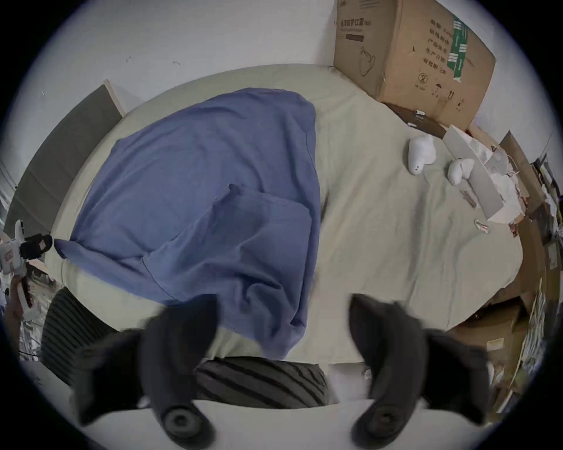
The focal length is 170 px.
- camera to the spot at (x=347, y=210) distance pls
A rough figure will do. Reply in plain English.
- The depth of the spot at (x=347, y=210) is 20 centimetres.
- So which is further, the spot at (x=314, y=347) or the spot at (x=414, y=238)? Reply in plain English.
- From the camera's viewpoint, the farther of the spot at (x=314, y=347) and the spot at (x=414, y=238) is the spot at (x=414, y=238).
- Give me the range from the camera to the spot at (x=329, y=255). A rough figure will do. Reply in plain English.
- From the viewpoint of this photo, the spot at (x=329, y=255) is 17 centimetres away.
